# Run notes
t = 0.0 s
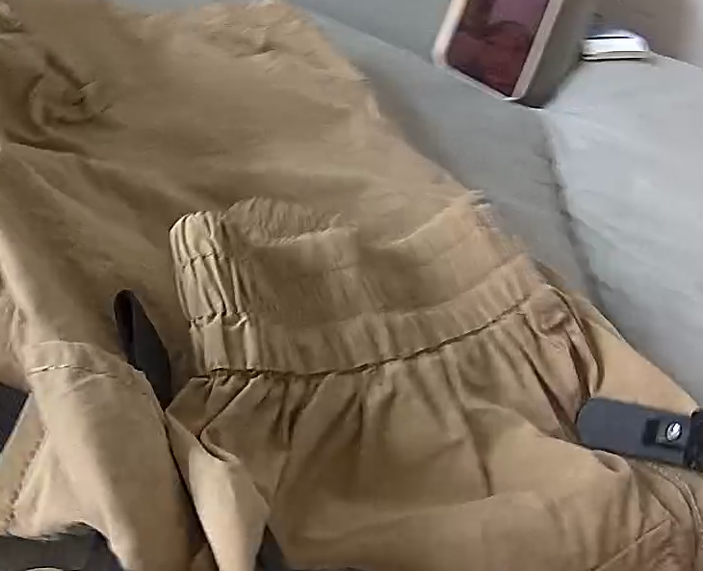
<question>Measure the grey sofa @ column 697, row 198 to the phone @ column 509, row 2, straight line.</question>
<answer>about 21.7cm</answer>
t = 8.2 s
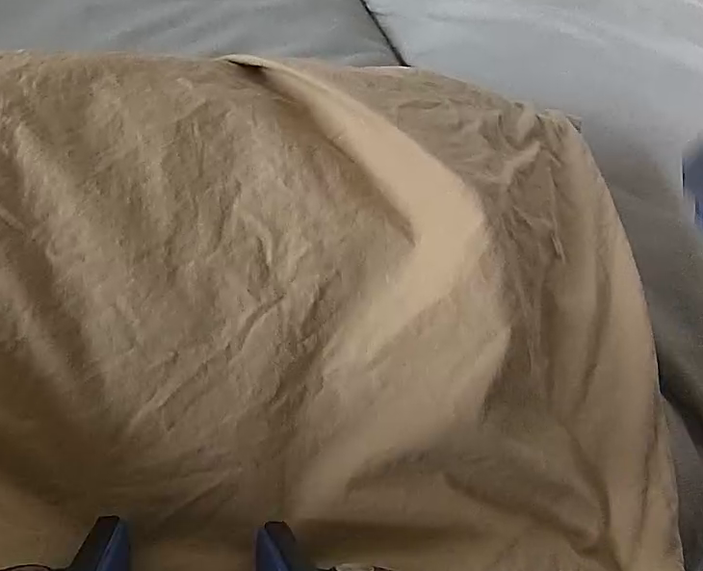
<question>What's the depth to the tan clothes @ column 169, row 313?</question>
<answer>about 13.8cm</answer>
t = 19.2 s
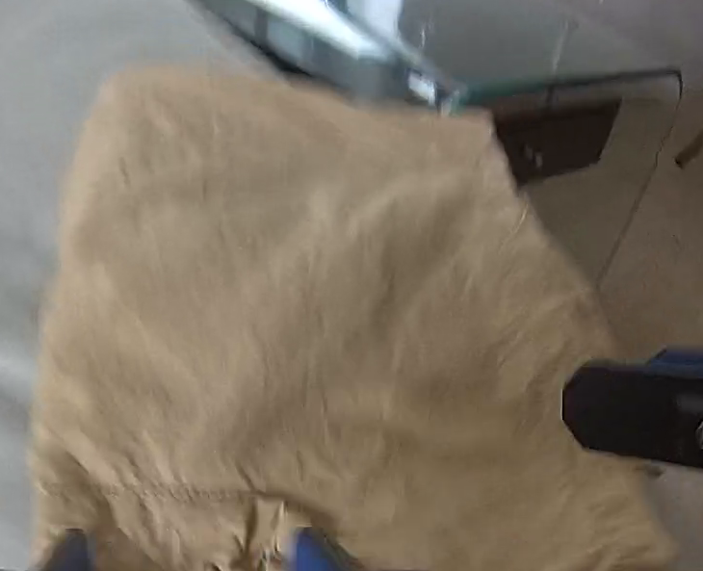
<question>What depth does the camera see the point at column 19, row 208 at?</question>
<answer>about 29.6cm</answer>
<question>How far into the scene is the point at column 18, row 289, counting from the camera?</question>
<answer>about 27.0cm</answer>
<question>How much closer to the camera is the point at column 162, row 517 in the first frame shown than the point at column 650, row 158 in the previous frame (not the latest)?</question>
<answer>20.6cm</answer>
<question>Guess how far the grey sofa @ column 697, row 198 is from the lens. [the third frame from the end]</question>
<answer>about 48.1cm</answer>
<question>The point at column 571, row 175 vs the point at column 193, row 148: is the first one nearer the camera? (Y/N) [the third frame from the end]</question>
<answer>N</answer>
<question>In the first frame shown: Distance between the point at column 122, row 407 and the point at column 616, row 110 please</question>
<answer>about 53.5cm</answer>
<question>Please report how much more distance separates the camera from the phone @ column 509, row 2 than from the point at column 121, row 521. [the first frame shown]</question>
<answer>about 44.0cm</answer>
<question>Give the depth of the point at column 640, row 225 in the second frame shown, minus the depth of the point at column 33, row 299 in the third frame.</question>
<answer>4.2cm</answer>
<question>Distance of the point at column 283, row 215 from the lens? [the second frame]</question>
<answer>about 15.2cm</answer>
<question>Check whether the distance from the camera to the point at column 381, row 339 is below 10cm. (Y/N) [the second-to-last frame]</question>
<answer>N</answer>
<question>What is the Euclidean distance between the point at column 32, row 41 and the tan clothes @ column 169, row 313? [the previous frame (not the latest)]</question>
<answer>about 23.9cm</answer>
